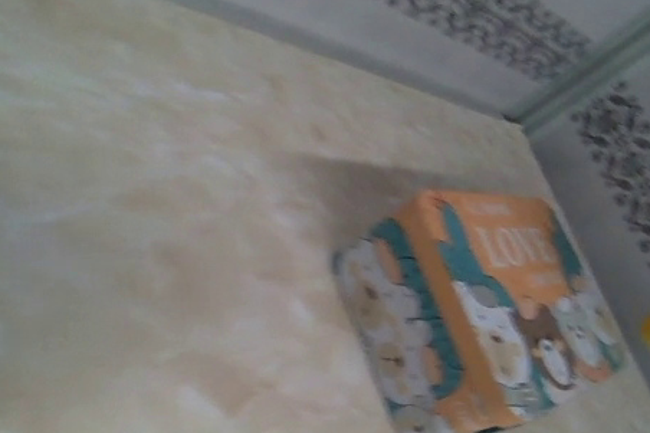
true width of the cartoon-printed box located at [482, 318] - 12 cm
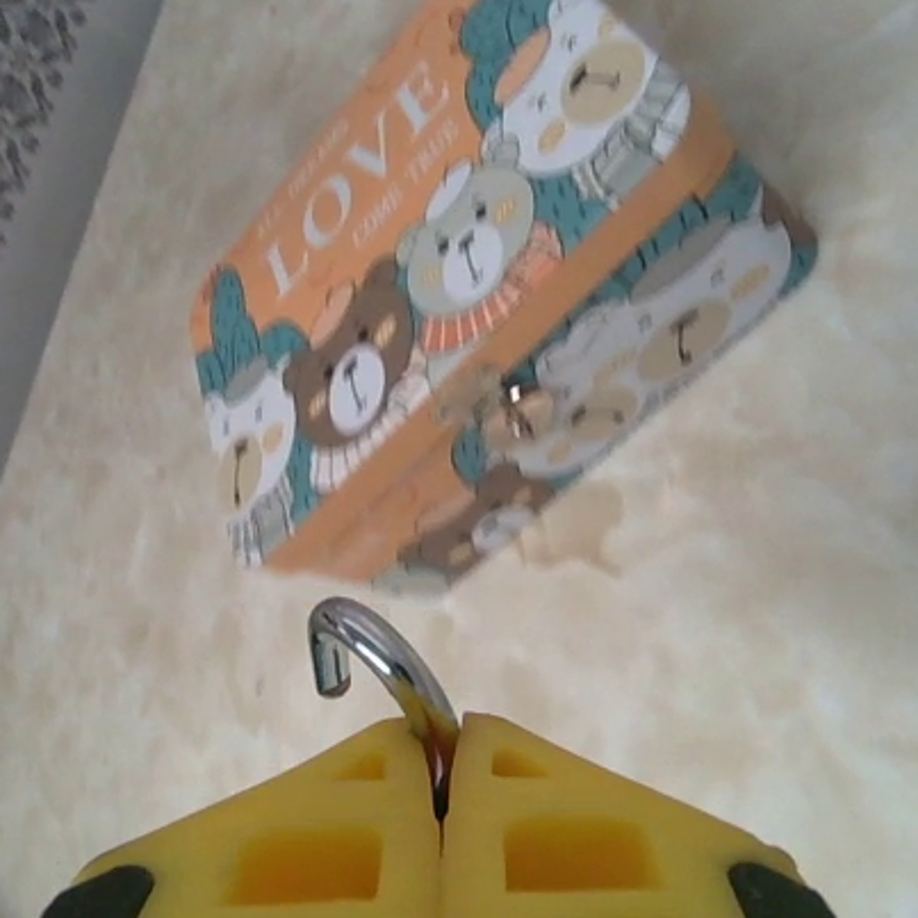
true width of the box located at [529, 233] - 17 cm
